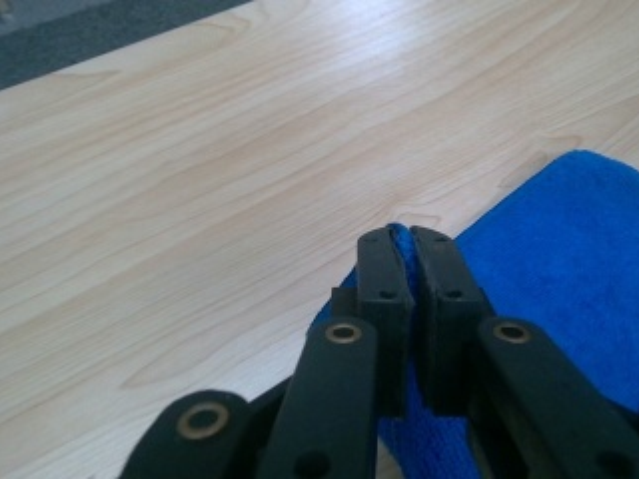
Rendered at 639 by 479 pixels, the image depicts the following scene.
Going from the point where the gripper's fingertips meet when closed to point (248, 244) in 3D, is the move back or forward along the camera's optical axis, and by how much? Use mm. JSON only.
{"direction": "forward", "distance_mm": 94}

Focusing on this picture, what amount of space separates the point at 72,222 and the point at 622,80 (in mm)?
313

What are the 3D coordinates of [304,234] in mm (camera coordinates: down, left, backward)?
(-2, 7, -208)

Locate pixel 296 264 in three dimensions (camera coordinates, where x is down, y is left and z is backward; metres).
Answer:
(0.011, 0.010, -0.201)

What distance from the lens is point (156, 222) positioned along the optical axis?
0.699 feet

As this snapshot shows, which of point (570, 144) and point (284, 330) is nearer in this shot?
point (284, 330)

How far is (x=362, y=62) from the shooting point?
0.255 meters

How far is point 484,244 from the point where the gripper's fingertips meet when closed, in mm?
102

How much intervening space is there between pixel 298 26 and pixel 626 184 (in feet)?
0.677

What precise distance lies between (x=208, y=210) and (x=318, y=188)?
0.054 meters

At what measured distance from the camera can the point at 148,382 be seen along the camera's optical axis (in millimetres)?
182

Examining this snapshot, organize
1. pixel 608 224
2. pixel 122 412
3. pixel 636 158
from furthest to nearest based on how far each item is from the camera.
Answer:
pixel 636 158 → pixel 608 224 → pixel 122 412

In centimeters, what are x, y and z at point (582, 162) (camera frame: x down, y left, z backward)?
(-3.9, -13.4, -20.9)

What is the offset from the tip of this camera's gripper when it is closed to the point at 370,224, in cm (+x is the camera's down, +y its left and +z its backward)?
(-1.5, -0.5, -9.7)

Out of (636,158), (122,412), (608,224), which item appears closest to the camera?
(122,412)

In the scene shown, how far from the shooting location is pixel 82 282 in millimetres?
201

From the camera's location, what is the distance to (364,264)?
95 millimetres

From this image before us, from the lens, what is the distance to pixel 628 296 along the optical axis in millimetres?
184

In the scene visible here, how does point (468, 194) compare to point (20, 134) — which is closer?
point (468, 194)

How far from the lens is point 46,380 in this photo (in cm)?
18.4

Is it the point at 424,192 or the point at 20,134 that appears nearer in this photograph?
the point at 424,192

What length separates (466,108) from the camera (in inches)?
9.38

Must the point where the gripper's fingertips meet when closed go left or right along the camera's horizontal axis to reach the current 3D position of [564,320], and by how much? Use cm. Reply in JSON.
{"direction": "right", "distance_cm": 8.8}

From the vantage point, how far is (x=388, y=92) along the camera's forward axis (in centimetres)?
24.4

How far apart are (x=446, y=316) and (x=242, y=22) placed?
253 mm

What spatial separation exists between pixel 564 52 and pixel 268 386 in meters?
0.258

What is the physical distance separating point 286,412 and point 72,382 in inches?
6.39
